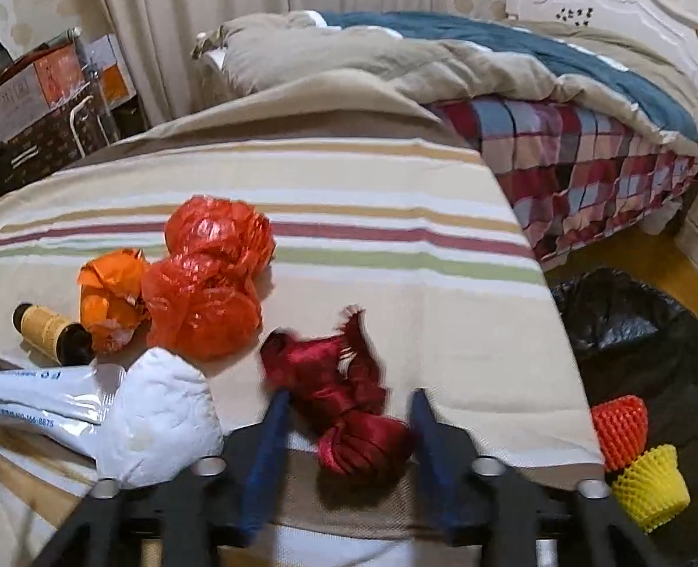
- Would the point at (646, 233) be more than 200 cm from the camera in this shot?
[a] No [b] Yes
- [a] No
- How far is the point at (312, 541) from where the picture was taken?
[a] 4.1 cm [b] 9.1 cm [c] 6.1 cm [d] 2.8 cm
- [b] 9.1 cm
- Estimate the camera's range to the point at (292, 120).
[a] 64.5 cm [b] 29.7 cm [c] 43.8 cm [d] 95.0 cm
- [b] 29.7 cm
